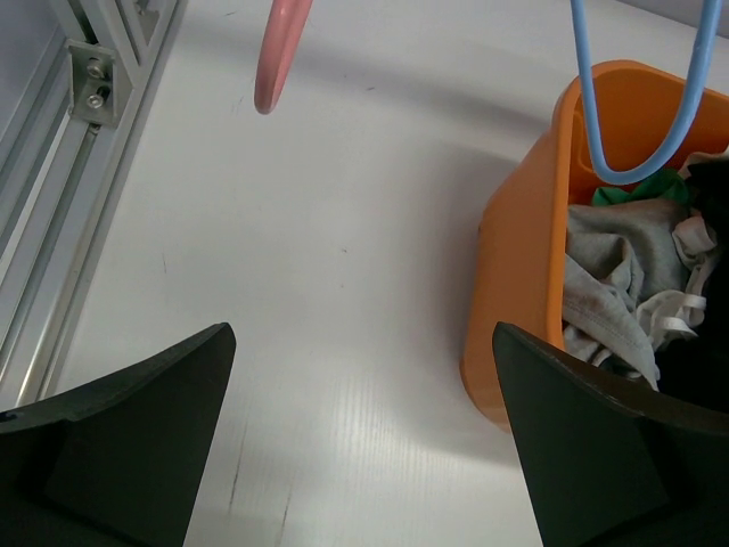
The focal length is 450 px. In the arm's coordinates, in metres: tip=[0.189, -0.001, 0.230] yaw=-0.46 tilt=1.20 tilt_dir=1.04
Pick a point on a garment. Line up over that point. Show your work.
Garment: pixel (621, 261)
Spot straight below the gripper: (311, 384)
Error right in the picture ≈ 0.235 m
Error up in the picture ≈ 0.093 m
Picture right, in the arm's axes = (cos(yaw), sin(yaw)) = (cos(-0.46), sin(-0.46)) = (0.896, -0.444)
Picture up, in the arm's axes = (-sin(yaw), cos(yaw)) = (0.444, 0.896)
Move = error right · picture right + error up · picture up = 0.235 · (0.896, -0.444) + 0.093 · (0.444, 0.896) = (0.252, -0.021) m
Goal = tip + move = (0.189, -0.001) + (0.252, -0.021) = (0.441, -0.022) m
Length of the move = √(0.252² + (-0.021)²) = 0.253 m
Lined up before the move (within 0.02 m)? 0.253 ≥ 0.02, so no
